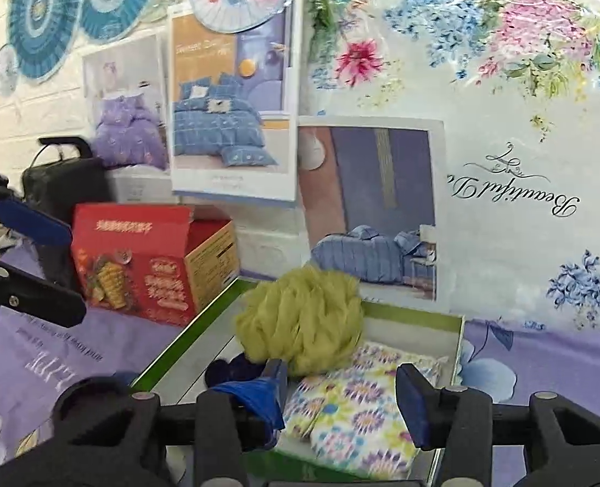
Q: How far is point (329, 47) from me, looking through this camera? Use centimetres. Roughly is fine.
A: Around 43cm.
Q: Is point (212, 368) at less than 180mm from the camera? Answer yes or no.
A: No.
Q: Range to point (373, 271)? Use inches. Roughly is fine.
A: Around 21in.
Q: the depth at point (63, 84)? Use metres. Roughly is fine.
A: Around 0.63m.
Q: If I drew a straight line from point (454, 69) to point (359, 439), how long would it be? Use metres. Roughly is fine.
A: Around 0.37m.
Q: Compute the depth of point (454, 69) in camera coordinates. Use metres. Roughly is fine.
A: Around 0.38m.
